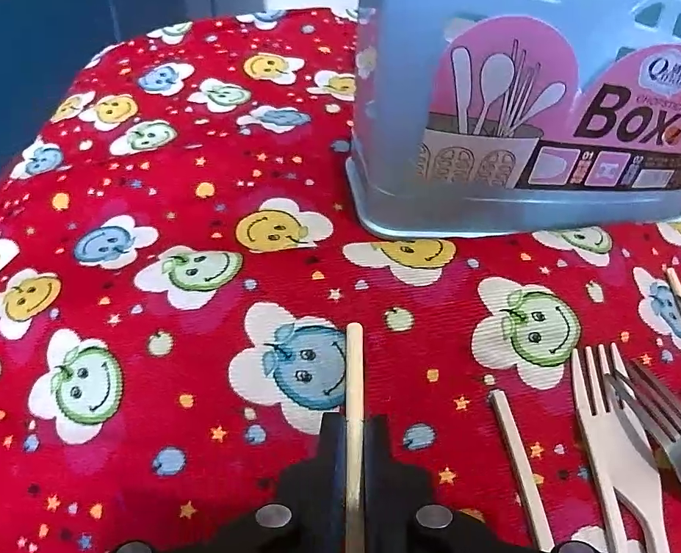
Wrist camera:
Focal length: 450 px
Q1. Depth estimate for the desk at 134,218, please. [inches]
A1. approx. 7.6 inches

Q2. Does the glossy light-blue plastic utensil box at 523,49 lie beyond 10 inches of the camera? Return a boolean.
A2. false

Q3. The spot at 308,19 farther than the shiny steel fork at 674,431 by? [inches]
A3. approx. 8.1 inches

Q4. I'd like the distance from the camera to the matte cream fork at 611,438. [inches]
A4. approx. 4.6 inches

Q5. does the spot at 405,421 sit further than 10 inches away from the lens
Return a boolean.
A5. false

